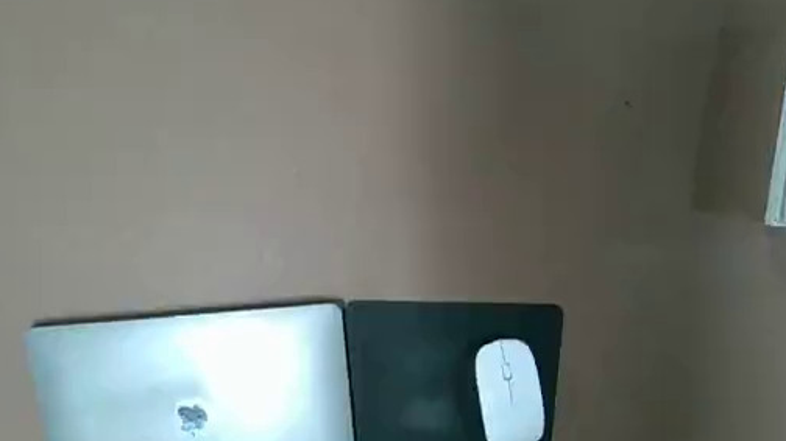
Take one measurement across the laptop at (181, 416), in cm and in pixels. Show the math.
Actual span ≈ 30.5 cm
Opposite edges: (46, 428), (349, 402)
Span in pixels = √((349 − 46)² + (428 − 402)²) = 304 px
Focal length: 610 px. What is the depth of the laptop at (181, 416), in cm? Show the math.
Distance from the camera = focal length × actual span ÷ span in pixels = 610 × 30.5 ÷ 304 = 61.2 cm
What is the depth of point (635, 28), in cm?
52.5
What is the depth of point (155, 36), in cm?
53.1
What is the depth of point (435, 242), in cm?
56.5
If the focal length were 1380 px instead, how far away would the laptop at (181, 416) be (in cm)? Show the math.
Distance from the camera = focal length × actual span ÷ span in pixels = 1380 × 30.5 ÷ 304 = 138.5 cm
